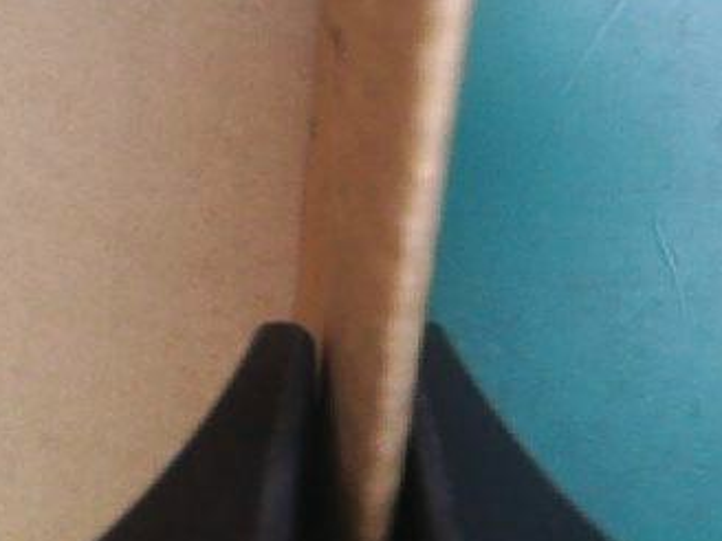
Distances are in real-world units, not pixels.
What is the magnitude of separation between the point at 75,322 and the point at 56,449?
2.5cm

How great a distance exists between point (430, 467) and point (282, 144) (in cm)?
9.9

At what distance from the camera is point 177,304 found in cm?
19.4

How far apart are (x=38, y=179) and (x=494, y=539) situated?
0.425 feet

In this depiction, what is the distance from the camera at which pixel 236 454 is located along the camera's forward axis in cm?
9.3

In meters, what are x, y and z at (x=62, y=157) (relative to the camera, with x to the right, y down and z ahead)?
(-0.051, -0.019, 0.186)

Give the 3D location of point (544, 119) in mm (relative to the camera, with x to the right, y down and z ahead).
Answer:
(31, -25, 182)

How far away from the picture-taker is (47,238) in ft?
0.63

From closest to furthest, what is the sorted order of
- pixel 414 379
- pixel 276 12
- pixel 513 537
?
pixel 513 537 → pixel 414 379 → pixel 276 12

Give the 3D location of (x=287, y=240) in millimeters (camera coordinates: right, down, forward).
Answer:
(-13, -5, 187)

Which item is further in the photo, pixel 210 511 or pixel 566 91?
pixel 566 91

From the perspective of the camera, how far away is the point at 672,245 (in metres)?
0.19

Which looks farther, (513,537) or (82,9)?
(82,9)

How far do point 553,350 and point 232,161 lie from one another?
6.5 centimetres

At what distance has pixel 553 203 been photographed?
0.611ft

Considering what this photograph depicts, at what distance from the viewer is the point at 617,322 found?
0.630 feet

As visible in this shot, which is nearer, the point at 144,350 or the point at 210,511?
the point at 210,511

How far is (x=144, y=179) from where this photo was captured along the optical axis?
0.19 metres

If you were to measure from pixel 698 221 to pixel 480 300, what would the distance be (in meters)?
0.04

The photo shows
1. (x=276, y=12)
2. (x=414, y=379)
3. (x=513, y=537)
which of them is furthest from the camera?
(x=276, y=12)

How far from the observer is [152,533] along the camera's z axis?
81 millimetres

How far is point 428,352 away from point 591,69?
0.275 ft

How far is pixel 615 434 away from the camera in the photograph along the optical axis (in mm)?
199
